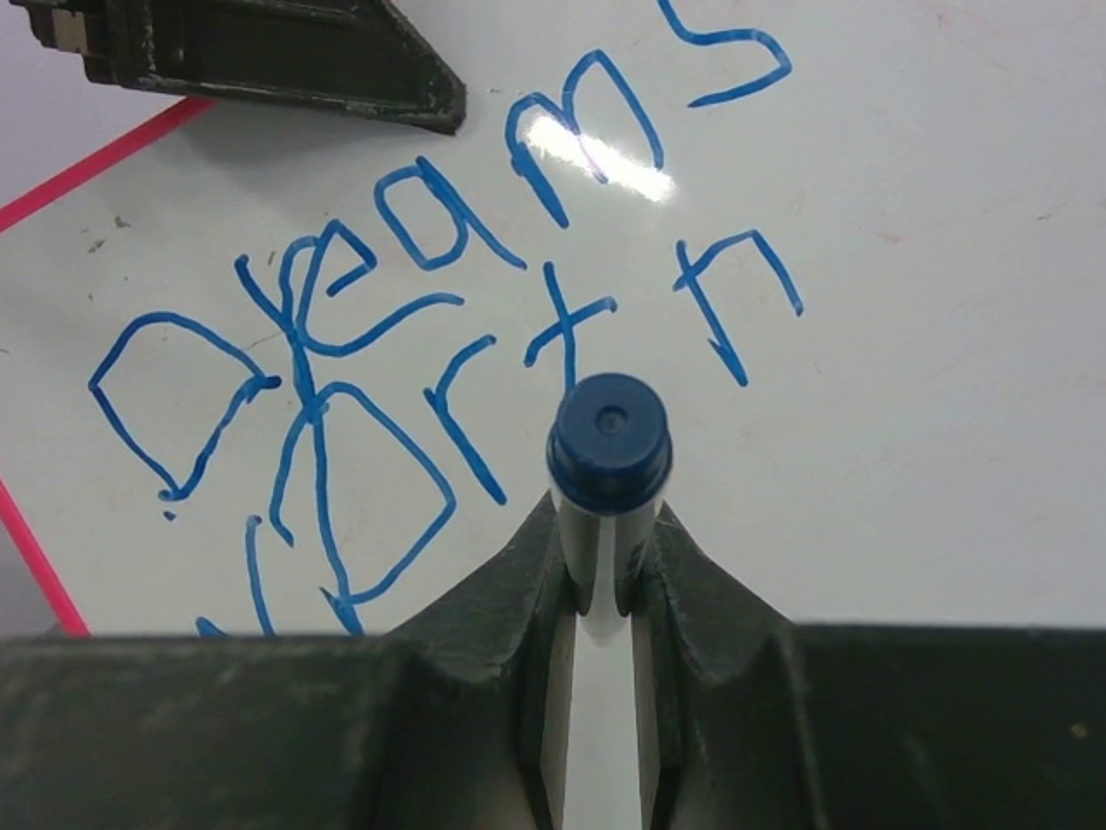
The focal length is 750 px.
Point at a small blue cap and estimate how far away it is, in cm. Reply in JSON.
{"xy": [607, 450], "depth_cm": 7.5}
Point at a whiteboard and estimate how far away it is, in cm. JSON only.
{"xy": [947, 234], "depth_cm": 22.1}
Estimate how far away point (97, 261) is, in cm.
22.9
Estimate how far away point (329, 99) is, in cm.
20.8
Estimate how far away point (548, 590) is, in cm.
9.3
